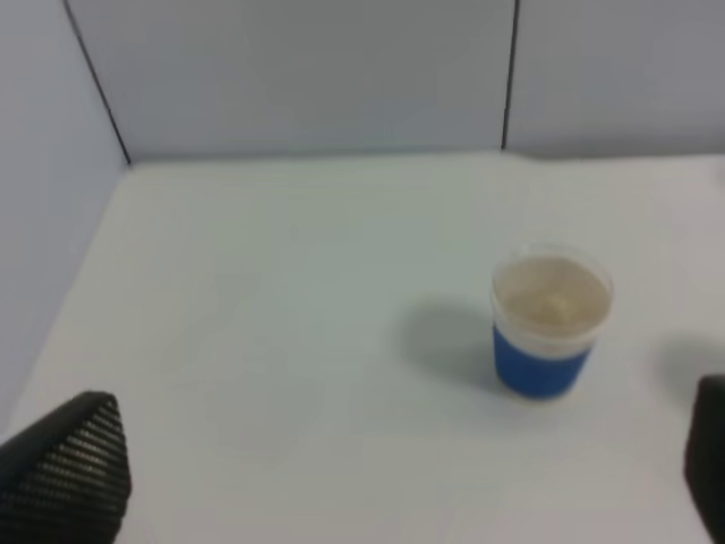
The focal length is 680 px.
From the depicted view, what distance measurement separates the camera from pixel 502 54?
693 millimetres

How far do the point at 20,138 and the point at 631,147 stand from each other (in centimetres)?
60.8

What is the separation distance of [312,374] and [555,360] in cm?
19.3

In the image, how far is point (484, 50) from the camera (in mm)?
689

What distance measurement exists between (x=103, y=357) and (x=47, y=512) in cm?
51.7

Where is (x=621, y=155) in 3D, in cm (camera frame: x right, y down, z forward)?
(28.2, -13.4, 77.3)

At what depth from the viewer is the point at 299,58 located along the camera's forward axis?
0.701 metres

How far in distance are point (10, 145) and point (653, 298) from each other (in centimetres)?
55.5

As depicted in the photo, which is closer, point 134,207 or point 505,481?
point 505,481

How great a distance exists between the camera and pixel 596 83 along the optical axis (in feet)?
2.332

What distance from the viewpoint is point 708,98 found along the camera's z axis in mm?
719

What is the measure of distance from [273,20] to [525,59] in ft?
0.828

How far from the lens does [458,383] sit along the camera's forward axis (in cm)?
54.1

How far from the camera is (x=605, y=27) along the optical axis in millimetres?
671

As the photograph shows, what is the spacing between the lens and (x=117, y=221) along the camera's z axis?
0.729 meters

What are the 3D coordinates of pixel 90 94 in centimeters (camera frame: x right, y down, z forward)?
(-28.5, -18.6, 71.0)

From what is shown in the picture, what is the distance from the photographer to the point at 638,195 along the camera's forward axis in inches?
28.49

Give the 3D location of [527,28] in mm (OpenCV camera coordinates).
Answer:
(154, -241, 675)

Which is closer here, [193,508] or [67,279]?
[193,508]

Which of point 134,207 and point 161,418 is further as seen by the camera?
point 134,207

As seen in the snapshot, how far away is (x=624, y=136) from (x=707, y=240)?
0.154 m
